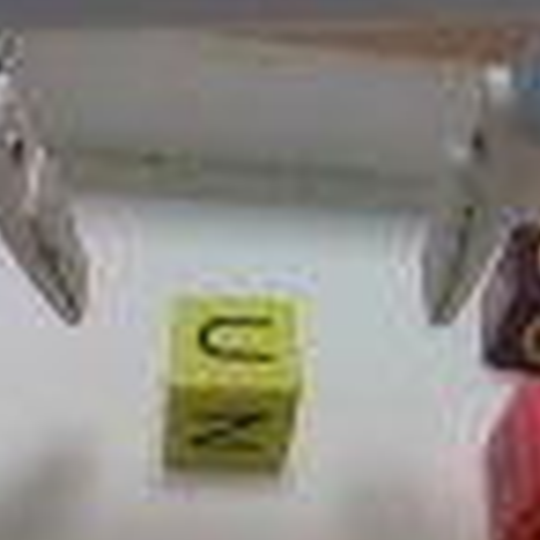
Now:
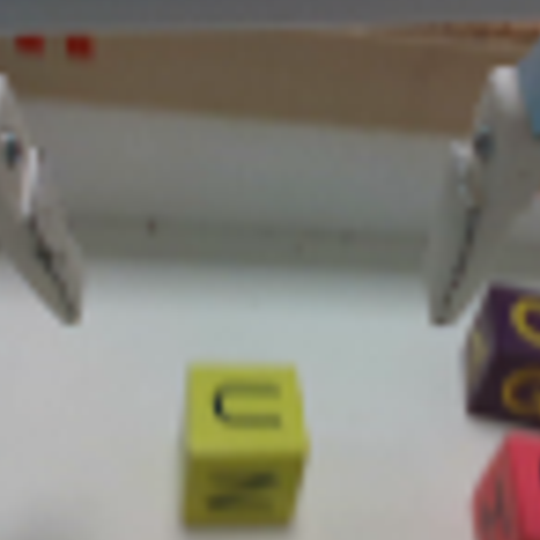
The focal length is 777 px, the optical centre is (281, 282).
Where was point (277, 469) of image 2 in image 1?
[268, 407]
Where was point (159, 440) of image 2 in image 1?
[146, 376]
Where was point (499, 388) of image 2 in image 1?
[520, 336]
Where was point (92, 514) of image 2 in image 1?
[69, 450]
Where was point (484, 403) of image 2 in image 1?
[502, 351]
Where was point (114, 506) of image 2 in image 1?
[94, 443]
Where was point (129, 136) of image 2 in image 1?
[128, 56]
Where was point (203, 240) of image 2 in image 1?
[208, 174]
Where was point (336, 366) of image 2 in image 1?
[343, 307]
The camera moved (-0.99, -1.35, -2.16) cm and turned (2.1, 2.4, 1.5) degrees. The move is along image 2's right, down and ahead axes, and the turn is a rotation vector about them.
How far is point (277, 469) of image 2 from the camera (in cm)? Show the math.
In image 1: (268, 407)
Lens distortion: small
Without the rotation = (268, 407) rotated by (-2.1, -2.4, -1.5) degrees = (239, 437)
Parallax in x = 239 - 277 = -38 px
Pixels from centre = 239 - 281 = -42 px
Depth = (focal length * move right - pixels from centre * move ahead) / parallax = (777 * (-0.99) - (-42) * (-2.16)) / (-38) = (-769.23 - 90.72) / (-38) = -859.95 / (-38) = 22.6 cm
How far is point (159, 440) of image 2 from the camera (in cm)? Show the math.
In image 1: (146, 376)
Lens distortion: small
Without the rotation = (146, 376) rotated by (-2.1, -2.4, -1.5) degrees = (114, 410)
Parallax in x = 114 - 159 = -45 px
Pixels from centre = 114 - 281 = -167 px
Depth = (focal length * move right - pixels from centre * move ahead) / parallax = (777 * (-0.99) - (-167) * (-2.16)) / (-45) = (-769.23 - 360.72) / (-45) = -1129.95 / (-45) = 25.1 cm
